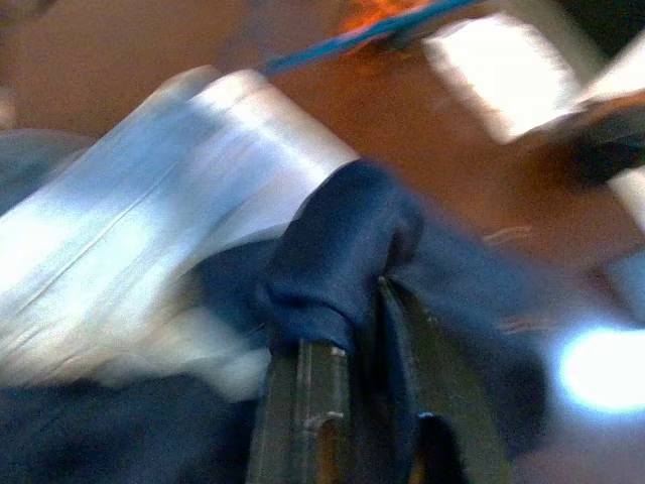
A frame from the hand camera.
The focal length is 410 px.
the navy garment near (339, 252) depth value - 8.7 cm
shallower of pixel (420, 361) and pixel (461, 101) - pixel (420, 361)
pixel (287, 287) observed depth - 8.0 cm
pixel (275, 432) depth - 6.1 cm
pixel (614, 377) range from camera - 31.0 cm
camera depth of pixel (500, 28) - 48.7 cm
pixel (559, 84) distance to camera - 46.8 cm
